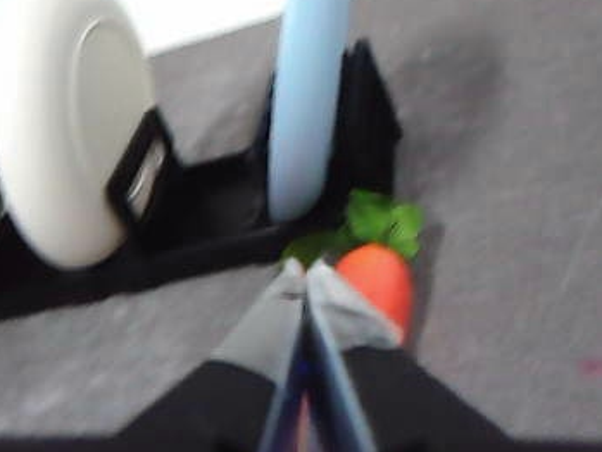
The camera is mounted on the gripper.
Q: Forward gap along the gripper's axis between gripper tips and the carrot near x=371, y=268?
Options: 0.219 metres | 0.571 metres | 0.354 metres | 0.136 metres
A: 0.219 metres
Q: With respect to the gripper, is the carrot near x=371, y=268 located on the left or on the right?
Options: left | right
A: right
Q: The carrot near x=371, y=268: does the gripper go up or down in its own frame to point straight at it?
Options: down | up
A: down
